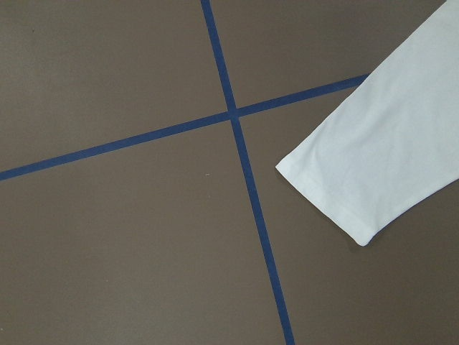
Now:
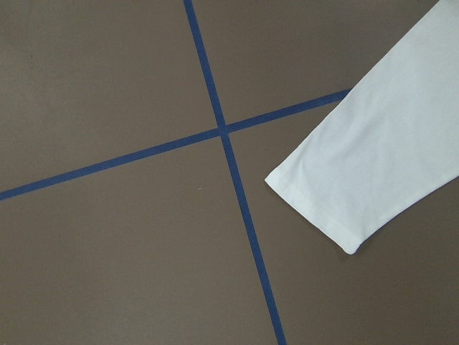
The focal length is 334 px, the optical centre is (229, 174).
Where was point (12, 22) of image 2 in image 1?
out of view
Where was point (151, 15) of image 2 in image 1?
out of view
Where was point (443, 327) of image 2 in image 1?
out of view
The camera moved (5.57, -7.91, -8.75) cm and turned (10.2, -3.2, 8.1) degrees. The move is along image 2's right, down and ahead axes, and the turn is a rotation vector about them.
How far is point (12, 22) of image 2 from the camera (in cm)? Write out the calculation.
Match in image 1: out of view, so can't triangulate
Estimated depth ≈ 43.7 cm
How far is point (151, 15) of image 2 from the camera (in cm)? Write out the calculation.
Match in image 1: out of view, so can't triangulate
Estimated depth ≈ 41.8 cm
